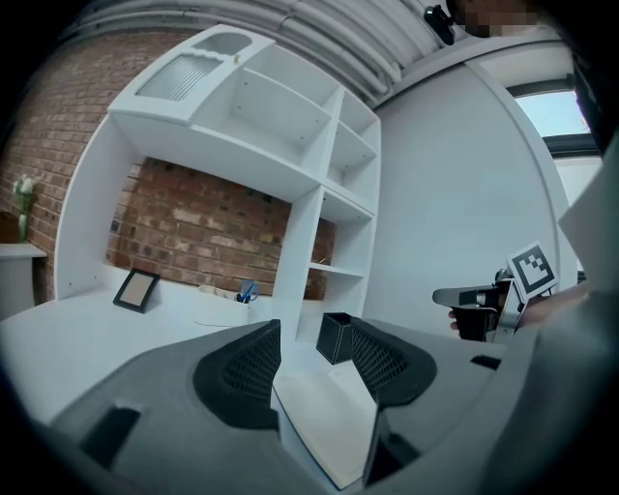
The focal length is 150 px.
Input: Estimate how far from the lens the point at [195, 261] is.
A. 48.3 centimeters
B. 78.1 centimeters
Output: A
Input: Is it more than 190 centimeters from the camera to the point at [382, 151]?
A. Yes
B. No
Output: B
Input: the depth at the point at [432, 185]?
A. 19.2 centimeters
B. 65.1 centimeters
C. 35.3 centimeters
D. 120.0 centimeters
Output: B
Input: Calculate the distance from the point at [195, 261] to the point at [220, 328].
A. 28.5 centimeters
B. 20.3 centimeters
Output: A
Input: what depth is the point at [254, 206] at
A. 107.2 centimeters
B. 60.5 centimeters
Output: B
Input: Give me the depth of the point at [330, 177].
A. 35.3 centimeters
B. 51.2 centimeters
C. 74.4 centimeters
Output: C
